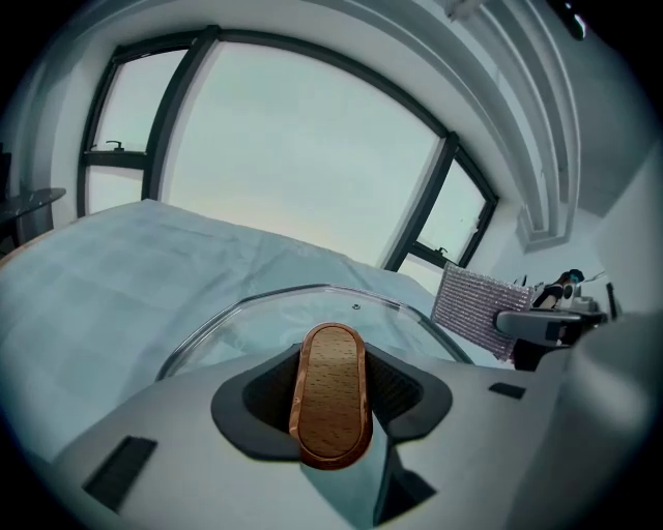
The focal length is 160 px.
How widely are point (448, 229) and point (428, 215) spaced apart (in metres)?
0.351

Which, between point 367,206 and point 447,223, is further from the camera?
point 447,223

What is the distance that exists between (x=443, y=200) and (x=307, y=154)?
1027 millimetres

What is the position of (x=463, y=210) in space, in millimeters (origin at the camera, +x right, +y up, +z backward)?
(1144, 477, -1076)

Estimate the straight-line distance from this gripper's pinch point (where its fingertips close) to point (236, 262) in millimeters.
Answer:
302

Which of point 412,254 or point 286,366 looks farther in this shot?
point 412,254

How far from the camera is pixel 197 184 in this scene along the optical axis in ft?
2.191

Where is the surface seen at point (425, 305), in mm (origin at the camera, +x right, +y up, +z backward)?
(349, -150, -522)

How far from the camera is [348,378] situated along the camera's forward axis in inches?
3.03

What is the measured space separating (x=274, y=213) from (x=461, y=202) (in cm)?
144.8

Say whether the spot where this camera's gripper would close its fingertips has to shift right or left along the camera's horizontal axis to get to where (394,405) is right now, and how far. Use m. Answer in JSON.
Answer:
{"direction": "right", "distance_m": 0.023}

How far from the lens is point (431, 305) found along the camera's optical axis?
21.60 inches

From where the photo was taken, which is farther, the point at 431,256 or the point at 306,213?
the point at 431,256

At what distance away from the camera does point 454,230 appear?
115.1cm

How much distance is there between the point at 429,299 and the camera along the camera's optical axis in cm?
60.7

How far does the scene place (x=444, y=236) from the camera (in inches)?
45.61

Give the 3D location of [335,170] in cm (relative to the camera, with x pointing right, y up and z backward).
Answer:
(2.3, 54.2, -80.7)

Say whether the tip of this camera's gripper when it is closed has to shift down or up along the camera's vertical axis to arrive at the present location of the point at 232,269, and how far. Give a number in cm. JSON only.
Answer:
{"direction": "up", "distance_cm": 4.5}

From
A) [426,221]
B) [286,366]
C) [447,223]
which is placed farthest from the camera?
[447,223]

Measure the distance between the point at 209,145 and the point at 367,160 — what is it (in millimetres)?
897

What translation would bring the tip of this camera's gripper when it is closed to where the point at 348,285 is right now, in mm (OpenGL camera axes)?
(41, -2, -325)

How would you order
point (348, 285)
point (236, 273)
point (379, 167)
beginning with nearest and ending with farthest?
point (236, 273) < point (348, 285) < point (379, 167)

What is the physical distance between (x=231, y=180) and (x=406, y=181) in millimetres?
1070

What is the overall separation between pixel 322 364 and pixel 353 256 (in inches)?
40.04

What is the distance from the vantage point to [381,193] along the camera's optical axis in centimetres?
91.9

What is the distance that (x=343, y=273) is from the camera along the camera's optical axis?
495mm

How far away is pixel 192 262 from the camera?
0.811 feet
